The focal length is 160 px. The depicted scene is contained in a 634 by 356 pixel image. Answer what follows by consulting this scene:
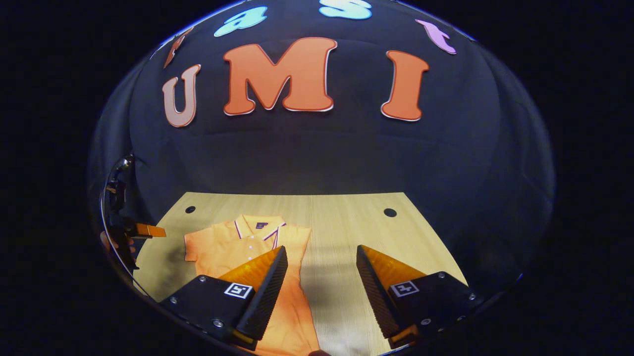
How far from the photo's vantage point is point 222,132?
1.515 feet

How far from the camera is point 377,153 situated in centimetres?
52.3

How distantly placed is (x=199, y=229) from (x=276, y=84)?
596mm

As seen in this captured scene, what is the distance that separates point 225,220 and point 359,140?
56.2 cm

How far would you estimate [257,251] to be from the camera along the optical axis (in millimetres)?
372

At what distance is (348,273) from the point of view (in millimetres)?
327

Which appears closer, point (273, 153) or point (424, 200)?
point (273, 153)

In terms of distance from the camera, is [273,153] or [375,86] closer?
[375,86]

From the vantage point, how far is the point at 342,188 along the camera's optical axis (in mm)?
630

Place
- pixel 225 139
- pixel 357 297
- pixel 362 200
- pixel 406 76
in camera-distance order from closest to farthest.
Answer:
1. pixel 357 297
2. pixel 406 76
3. pixel 225 139
4. pixel 362 200

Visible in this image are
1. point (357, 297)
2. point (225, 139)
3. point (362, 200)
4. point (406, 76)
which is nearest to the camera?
point (357, 297)

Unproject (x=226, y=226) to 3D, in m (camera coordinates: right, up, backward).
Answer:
(-0.302, -0.165, -0.442)

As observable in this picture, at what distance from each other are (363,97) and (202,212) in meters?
0.75

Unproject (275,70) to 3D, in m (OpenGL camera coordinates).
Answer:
(-0.123, 0.365, -0.338)

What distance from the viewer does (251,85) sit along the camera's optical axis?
362mm

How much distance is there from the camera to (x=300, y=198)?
63.3cm

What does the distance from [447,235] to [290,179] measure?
2.742 ft

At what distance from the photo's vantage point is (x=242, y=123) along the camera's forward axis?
0.45 meters

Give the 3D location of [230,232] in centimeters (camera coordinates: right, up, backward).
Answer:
(-27.7, -18.0, -42.0)

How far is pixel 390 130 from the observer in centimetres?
46.3

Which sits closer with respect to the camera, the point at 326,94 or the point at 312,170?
the point at 326,94

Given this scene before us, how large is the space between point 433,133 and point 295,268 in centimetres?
67.3

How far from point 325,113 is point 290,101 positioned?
0.363ft
